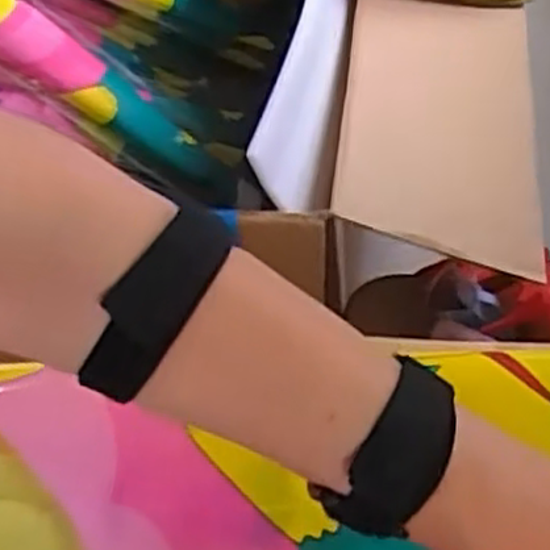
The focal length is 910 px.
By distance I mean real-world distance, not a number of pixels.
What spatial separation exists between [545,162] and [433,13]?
46.1 centimetres

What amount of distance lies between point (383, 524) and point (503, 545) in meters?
0.042

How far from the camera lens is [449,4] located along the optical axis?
91.7cm

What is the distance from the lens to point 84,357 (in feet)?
1.048

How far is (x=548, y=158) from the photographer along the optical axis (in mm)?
1306

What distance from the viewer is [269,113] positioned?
745 millimetres

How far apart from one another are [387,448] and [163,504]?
155 mm

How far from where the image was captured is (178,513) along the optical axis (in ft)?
1.394

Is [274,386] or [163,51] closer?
[274,386]

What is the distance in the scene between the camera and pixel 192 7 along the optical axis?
1014 mm

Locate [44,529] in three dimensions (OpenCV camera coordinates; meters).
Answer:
(-0.100, 0.110, 0.426)

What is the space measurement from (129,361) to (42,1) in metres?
0.635

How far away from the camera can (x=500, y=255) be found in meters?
0.761

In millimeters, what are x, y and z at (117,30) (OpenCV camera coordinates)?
(-165, -256, 950)

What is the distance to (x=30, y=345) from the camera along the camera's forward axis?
31.5 centimetres

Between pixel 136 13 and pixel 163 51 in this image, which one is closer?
pixel 136 13

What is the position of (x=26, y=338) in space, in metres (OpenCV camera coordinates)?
(-0.081, 0.020, 0.313)

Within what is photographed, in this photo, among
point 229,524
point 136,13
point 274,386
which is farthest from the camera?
point 136,13

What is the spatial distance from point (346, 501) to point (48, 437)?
178mm

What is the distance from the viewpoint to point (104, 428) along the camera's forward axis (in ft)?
1.455

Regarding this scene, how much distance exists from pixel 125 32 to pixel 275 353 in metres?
0.728

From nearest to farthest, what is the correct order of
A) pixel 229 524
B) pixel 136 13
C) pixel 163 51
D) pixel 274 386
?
pixel 274 386, pixel 229 524, pixel 136 13, pixel 163 51

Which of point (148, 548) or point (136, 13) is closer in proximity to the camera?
point (148, 548)
